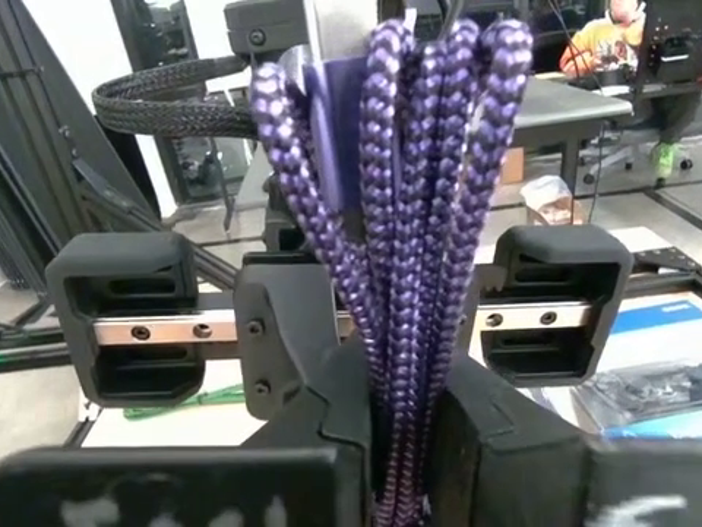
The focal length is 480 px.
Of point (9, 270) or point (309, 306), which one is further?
point (9, 270)

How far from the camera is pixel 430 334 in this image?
77 mm

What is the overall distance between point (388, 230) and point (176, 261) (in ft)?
0.32

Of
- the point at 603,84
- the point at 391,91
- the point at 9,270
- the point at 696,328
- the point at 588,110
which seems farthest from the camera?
the point at 9,270

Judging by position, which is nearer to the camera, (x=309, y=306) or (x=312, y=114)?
(x=312, y=114)

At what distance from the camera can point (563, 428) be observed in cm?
6.2

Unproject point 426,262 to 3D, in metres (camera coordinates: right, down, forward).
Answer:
(0.012, 0.000, 0.074)

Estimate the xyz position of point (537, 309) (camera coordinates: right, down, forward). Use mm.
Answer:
(61, 15, 154)

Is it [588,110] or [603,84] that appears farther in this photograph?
[603,84]

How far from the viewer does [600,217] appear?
2.58m

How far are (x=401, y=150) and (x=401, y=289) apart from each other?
0.02m

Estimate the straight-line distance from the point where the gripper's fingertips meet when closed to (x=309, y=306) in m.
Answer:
0.04

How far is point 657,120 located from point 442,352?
309.4 cm

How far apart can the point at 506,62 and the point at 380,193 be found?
0.02 m

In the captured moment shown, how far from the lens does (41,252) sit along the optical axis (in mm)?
2623

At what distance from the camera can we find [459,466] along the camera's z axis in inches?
2.60

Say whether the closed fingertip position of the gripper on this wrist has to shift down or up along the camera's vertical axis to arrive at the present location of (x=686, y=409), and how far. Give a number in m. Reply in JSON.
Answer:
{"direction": "down", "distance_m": 0.090}

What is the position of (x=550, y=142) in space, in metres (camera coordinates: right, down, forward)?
(0.374, -0.226, 0.886)

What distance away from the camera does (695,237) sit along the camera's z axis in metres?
2.26

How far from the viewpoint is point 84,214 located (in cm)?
51.7

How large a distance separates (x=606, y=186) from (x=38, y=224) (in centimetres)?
326.1

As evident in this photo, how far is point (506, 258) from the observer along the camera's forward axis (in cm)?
16.1

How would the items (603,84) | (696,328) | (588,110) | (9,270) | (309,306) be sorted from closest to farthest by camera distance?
(309,306) → (696,328) → (588,110) → (603,84) → (9,270)

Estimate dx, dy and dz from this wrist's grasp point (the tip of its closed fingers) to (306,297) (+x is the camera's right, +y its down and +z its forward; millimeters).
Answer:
(-23, -8, 34)

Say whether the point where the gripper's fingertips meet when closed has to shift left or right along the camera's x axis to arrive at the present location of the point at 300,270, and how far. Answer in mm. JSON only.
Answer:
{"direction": "left", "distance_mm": 25}

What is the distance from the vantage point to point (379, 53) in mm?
65

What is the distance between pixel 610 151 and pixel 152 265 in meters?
3.38
